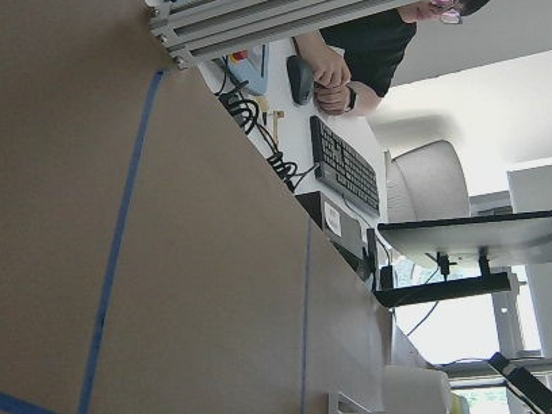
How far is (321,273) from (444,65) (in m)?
1.707

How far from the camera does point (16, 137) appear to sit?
0.454m

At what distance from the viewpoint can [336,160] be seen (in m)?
1.430

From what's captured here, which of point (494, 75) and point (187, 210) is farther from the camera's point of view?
point (494, 75)

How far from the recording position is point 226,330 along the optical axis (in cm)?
68.2

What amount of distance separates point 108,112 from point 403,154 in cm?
223.5

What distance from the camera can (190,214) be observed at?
2.138 feet

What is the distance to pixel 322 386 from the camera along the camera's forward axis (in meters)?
0.898

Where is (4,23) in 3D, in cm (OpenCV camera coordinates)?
(-19.9, -13.5, 45.9)

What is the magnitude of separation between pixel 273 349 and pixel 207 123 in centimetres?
28.5

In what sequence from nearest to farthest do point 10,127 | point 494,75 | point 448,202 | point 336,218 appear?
1. point 10,127
2. point 336,218
3. point 494,75
4. point 448,202

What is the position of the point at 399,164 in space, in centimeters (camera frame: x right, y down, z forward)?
(53.2, -18.3, 268.7)

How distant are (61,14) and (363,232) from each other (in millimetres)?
1120

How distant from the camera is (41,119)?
1.567 feet

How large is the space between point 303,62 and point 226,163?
0.625 meters

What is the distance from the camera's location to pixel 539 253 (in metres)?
1.349

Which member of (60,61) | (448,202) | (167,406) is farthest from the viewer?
(448,202)

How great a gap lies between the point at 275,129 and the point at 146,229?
0.622 metres

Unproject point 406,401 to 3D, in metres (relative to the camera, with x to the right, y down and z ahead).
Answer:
(0.188, 0.279, 0.918)

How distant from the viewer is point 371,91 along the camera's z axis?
1.705 metres

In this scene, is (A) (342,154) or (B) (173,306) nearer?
(B) (173,306)

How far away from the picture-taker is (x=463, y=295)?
136.1cm

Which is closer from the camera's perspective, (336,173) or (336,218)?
(336,218)
